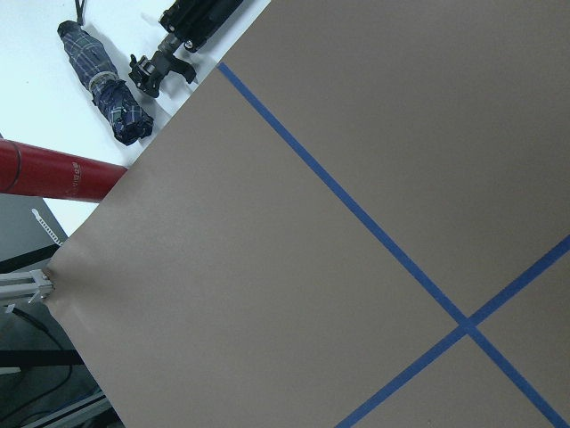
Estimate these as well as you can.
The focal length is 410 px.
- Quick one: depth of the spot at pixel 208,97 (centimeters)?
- Estimated at 50.2 cm.
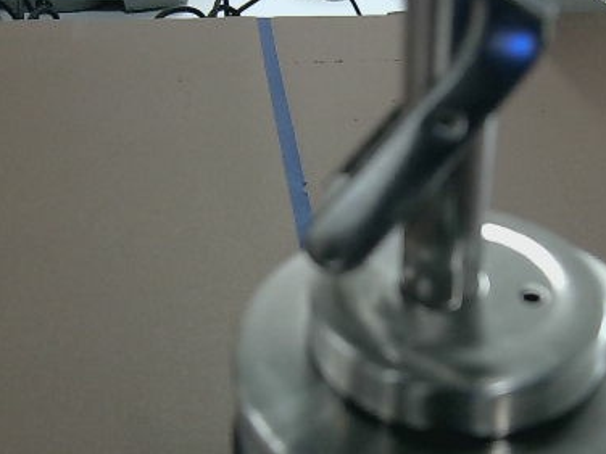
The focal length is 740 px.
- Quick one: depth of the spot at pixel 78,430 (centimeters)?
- Estimated at 28.9 cm.
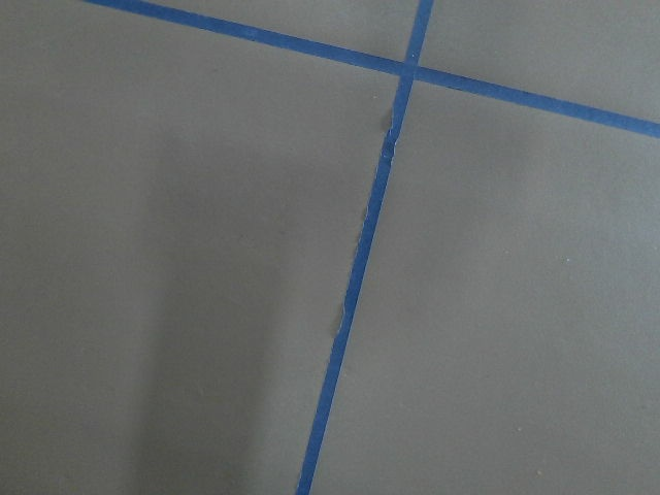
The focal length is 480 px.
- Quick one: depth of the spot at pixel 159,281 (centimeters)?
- Estimated at 36.5 cm.
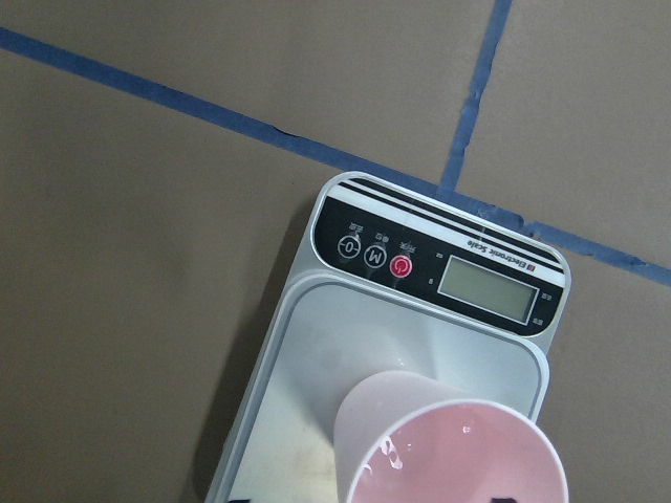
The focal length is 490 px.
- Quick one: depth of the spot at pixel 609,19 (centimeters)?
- Estimated at 28.9 cm.
